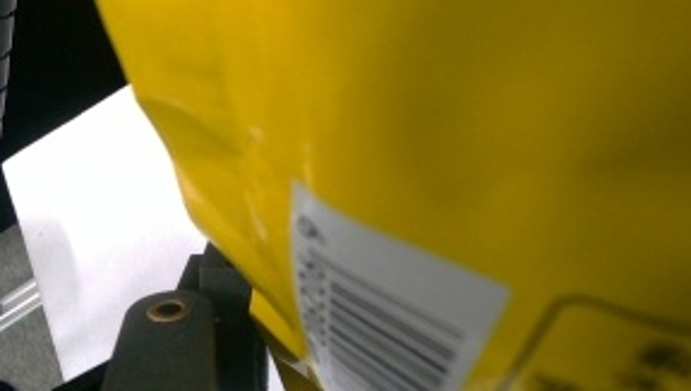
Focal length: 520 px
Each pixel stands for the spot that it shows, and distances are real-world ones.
* **Euclidean the spot at pixel (178, 370)–the spot at pixel (61, 310):** 24 cm
* **3D dist the spot at pixel (195, 380) to the spot at pixel (46, 380):** 116 cm
* **viewer distance to the spot at pixel (149, 358):** 7 cm
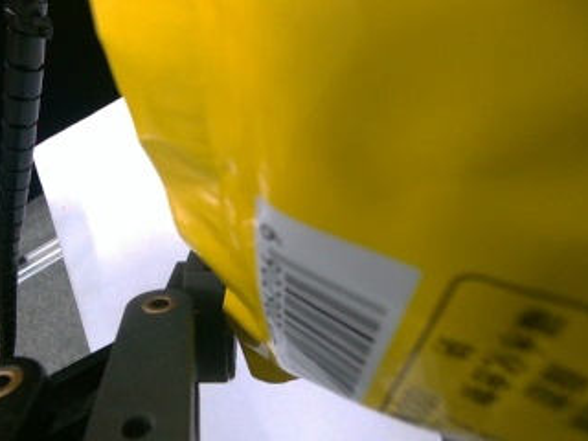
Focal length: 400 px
* **Euclidean the spot at pixel (136, 283)–the spot at pixel (162, 337):** 19 cm
* **3D dist the spot at pixel (22, 296) to the spot at pixel (298, 395):** 119 cm
* **viewer distance to the spot at pixel (22, 320):** 103 cm
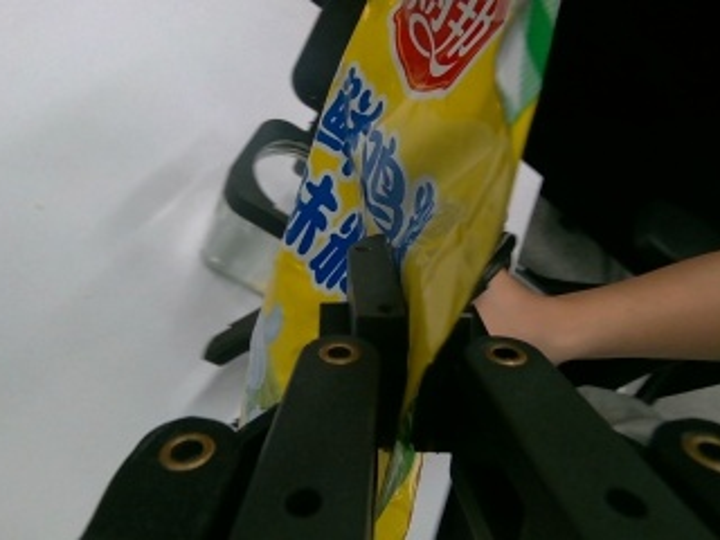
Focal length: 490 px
* **Euclidean the spot at pixel (160, 286)–the spot at pixel (406, 307):** 25 cm
* **3D dist the spot at pixel (55, 127) to the spot at pixel (322, 374):** 34 cm
* **viewer distance to the spot at pixel (406, 307):** 9 cm
